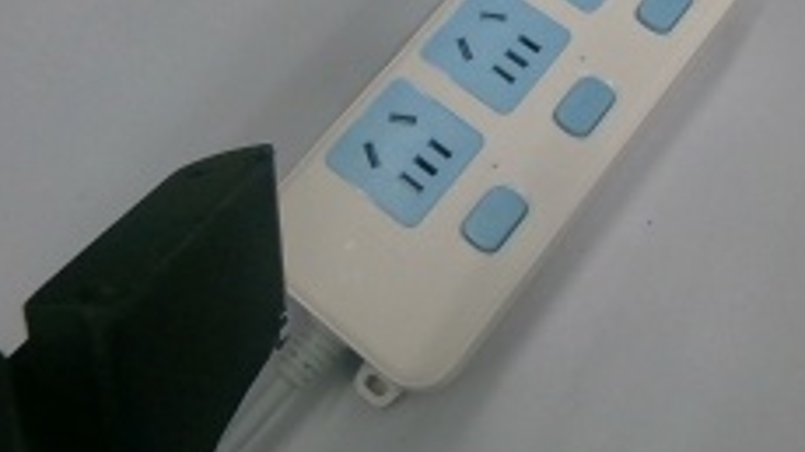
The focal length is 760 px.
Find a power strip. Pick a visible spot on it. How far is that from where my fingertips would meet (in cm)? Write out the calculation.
Where the fingertips would meet: at (568, 187), depth: about 11.4 cm
Power strip: at (439, 187), depth: about 21.3 cm
Ahead = object depth - fingertip depth = 21.3 - 11.4 = 9.9 cm
Right of the fingertips: about -2.8 cm
Down from the fingertips: about 0.7 cm
Total distance = sqrt(ahead^2 + right^2 + down^2) = sqrt(9.9^2 + (-2.8)^2 + 0.7^2) = 10.3 cm
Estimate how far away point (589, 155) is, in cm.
21.6
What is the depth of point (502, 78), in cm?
22.3
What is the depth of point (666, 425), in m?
0.218
